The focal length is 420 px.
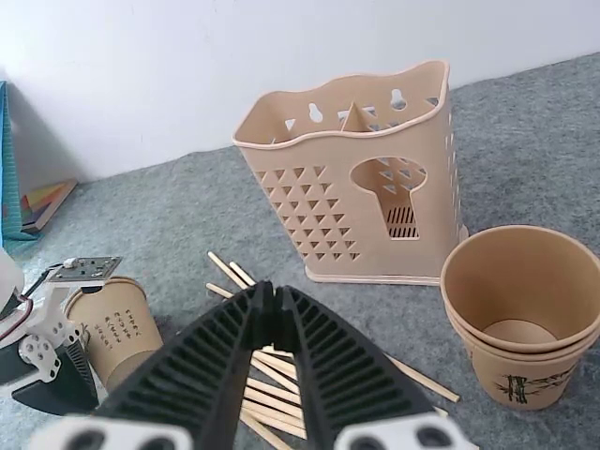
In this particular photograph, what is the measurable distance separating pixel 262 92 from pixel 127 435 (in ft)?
1.829

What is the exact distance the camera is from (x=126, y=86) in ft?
1.963

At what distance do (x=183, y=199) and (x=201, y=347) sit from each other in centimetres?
50.5

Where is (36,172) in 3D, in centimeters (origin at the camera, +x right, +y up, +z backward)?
(-46.7, 9.2, -72.6)

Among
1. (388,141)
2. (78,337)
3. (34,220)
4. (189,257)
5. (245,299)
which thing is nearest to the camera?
(245,299)

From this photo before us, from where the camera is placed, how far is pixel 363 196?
0.973ft

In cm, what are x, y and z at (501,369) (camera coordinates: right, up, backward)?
(10.0, -7.5, -22.0)

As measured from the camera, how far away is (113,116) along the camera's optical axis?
63.4cm

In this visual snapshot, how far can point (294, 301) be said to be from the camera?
12.5 cm

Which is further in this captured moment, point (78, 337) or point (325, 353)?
point (78, 337)

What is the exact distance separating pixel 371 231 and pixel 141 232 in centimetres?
35.6

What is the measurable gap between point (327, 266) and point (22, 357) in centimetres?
23.5

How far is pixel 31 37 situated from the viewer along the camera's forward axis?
1.842 ft

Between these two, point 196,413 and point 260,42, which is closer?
point 196,413

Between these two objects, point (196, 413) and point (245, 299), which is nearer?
point (196, 413)

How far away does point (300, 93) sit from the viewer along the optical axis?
0.332m

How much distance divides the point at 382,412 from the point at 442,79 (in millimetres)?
240

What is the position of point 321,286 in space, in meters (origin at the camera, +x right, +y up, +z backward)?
(0.011, -0.056, -0.386)

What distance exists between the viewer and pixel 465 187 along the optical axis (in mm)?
414

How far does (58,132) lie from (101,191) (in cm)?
11.0

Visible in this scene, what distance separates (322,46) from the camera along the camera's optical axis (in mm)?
532

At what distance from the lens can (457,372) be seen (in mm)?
291

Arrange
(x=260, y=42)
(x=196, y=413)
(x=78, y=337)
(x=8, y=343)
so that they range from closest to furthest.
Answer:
(x=196, y=413)
(x=8, y=343)
(x=78, y=337)
(x=260, y=42)
